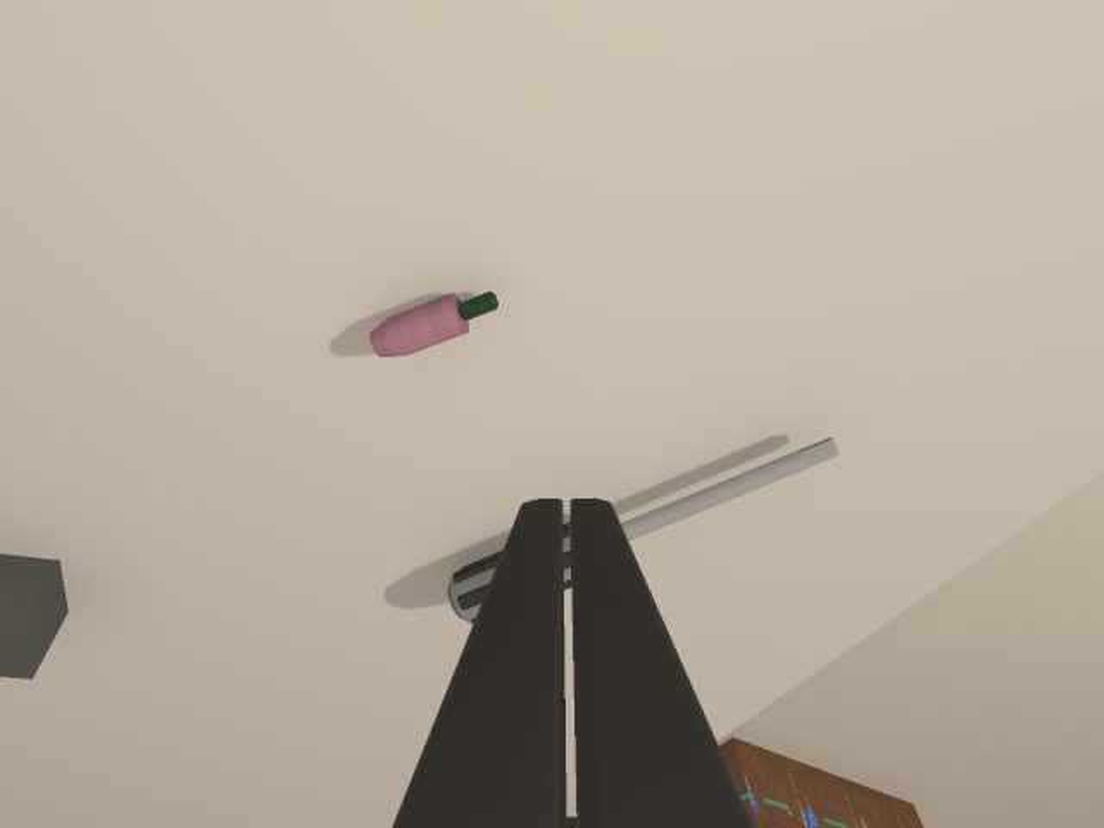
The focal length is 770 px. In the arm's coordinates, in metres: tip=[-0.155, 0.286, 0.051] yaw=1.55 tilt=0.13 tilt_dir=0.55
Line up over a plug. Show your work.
Plug: at (428, 325)
Spot straight below the gripper: (529, 195)
Offset right in the picture ≈ -0.029 m
Offset up in the picture ≈ -0.032 m
Picture right, in the arm's axes = (cos(yaw), sin(yaw)) = (cos(1.55), sin(1.55)) = (0.021, 1.000)
Picture up, in the arm's axes = (-sin(yaw), cos(yaw)) = (-1.000, 0.021)
Move = offset right · picture right + offset up · picture up = -0.029 · (0.021, 1.000) + (-0.032) · (-1.000, 0.021) = (0.031, -0.030) m
New position = tip + move = (-0.155, 0.286) + (0.031, -0.030) = (-0.124, 0.256) m
Distance to move = √(0.031² + (-0.030)²) = 0.043 m
Lined up before the move (within 0.02 m)? 0.043 ≥ 0.02, so no
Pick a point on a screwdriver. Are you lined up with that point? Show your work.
Screwdriver: at (480, 570)
Spot straight below the gripper: (529, 195)
Offset right in the picture ≈ -0.024 m
Offset up in the picture ≈ -0.134 m
Picture right, in the arm's axes = (cos(yaw), sin(yaw)) = (cos(1.55), sin(1.55)) = (0.021, 1.000)
Picture up, in the arm's axes = (-sin(yaw), cos(yaw)) = (-1.000, 0.021)
Move = offset right · picture right + offset up · picture up = -0.024 · (0.021, 1.000) + (-0.134) · (-1.000, 0.021) = (0.133, -0.027) m
New position = tip + move = (-0.155, 0.286) + (0.133, -0.027) = (-0.022, 0.259) m
Distance to move = √(0.133² + (-0.027)²) = 0.136 m
Lined up (within 0.02 m)? 0.136 ≥ 0.02, so no
